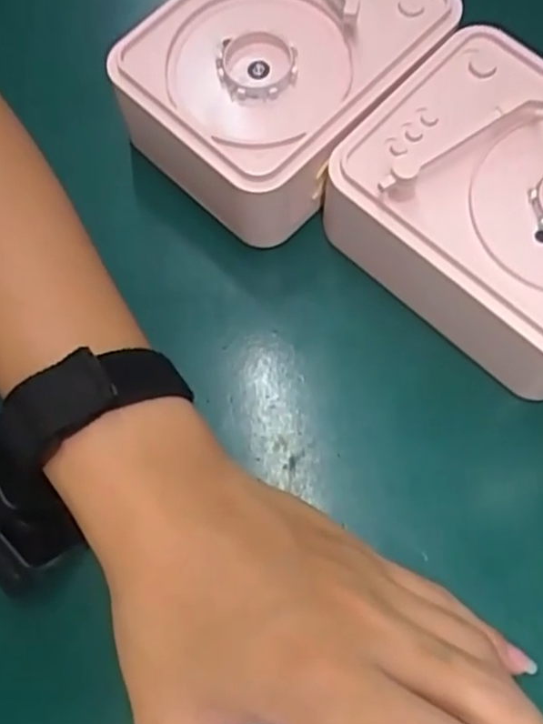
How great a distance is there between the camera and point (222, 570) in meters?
0.21

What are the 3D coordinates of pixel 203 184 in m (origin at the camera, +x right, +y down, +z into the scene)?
(-0.029, -0.073, 0.293)

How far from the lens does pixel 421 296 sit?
27.9 cm

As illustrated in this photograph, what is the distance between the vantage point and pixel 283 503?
242 mm

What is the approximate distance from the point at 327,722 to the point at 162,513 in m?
0.08

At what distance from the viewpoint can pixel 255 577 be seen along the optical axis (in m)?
0.21

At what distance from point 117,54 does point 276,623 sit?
0.754ft

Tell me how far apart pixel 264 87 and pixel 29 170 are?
0.10 m

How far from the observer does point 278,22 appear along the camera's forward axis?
0.950 feet

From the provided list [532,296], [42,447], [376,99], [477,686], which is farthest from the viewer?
[376,99]

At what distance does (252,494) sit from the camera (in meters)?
0.24

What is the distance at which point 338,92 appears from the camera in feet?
0.91

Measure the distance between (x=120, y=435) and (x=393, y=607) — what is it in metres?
0.11

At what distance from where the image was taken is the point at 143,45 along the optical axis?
296 millimetres

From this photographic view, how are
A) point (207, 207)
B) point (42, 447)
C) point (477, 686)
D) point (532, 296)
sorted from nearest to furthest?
point (477, 686)
point (42, 447)
point (532, 296)
point (207, 207)

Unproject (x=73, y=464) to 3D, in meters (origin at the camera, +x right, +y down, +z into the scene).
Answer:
(-0.067, 0.035, 0.223)

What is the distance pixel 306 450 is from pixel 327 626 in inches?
3.56

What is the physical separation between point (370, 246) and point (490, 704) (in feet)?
0.57

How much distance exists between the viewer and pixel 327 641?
0.19 meters

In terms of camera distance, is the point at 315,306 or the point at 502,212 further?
the point at 315,306

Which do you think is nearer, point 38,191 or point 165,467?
point 165,467

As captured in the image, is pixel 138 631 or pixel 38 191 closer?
pixel 138 631

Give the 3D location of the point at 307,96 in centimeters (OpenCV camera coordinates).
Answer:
(1.4, -10.3, 28.0)
